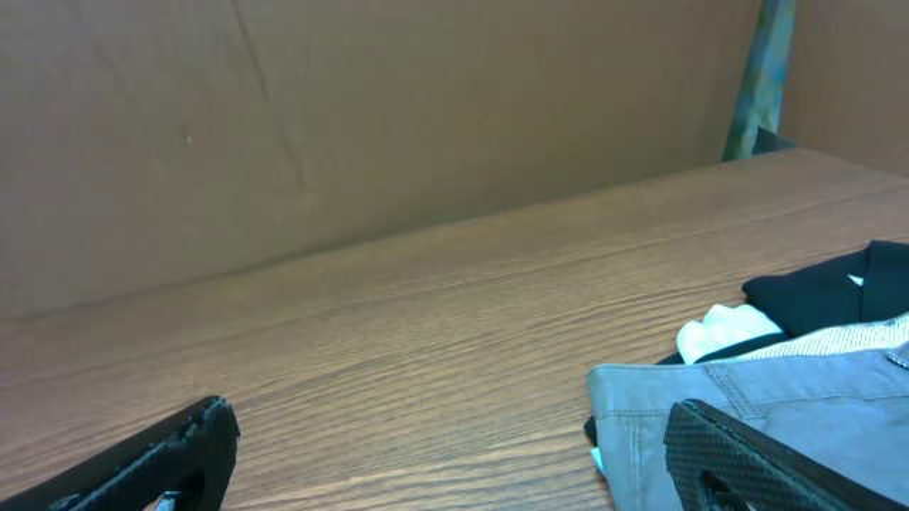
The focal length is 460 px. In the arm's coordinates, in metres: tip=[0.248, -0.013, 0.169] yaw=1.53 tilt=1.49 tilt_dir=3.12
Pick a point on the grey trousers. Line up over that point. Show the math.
Grey trousers: at (825, 402)
Going straight down, the gripper lands: below the image
Offset right in the image ~ 0.180 m
Offset up in the image ~ 0.116 m
Image right, in the arm's axes = (cos(yaw), sin(yaw)) = (cos(1.53), sin(1.53)) = (0.041, 0.999)
Image up, in the arm's axes = (-sin(yaw), cos(yaw)) = (-0.999, 0.041)
Move = offset right * image right + offset up * image up = 0.180 * (0.041, 0.999) + 0.116 * (-0.999, 0.041) = (-0.109, 0.185) m
New position = tip + move = (0.248, -0.013) + (-0.109, 0.185) = (0.139, 0.172) m
Distance to move = sqrt((-0.109)**2 + 0.185**2) = 0.215 m
Already lined up (within 0.02 m)? 0.215 >= 0.02, so no
